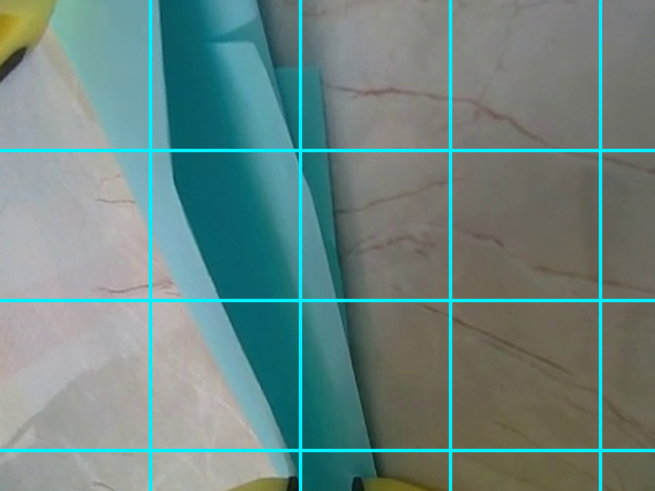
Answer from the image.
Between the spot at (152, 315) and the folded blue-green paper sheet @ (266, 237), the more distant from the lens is the spot at (152, 315).
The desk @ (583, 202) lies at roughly 0.058 m from the camera.
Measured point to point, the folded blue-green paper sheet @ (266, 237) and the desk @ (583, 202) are 0.039 m apart.
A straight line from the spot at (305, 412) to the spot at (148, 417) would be 0.058 m long.
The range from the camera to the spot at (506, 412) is 0.072 m.
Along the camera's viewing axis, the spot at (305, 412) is 0.090 m out.
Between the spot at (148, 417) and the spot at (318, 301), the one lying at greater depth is the spot at (148, 417).
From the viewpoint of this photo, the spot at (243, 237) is 0.084 m away.
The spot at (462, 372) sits 0.074 m from the camera.
